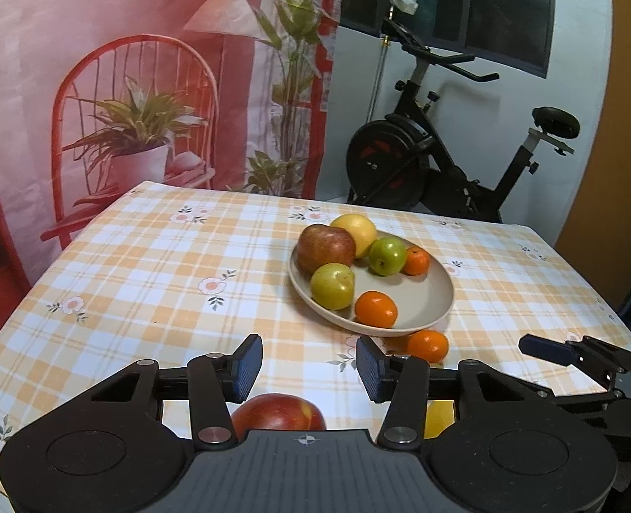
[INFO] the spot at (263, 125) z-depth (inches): 33.7
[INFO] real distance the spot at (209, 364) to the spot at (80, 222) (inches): 24.2
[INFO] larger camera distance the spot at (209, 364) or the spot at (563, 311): spot at (563, 311)
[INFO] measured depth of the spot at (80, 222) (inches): 20.1
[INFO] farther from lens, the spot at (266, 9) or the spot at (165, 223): spot at (266, 9)
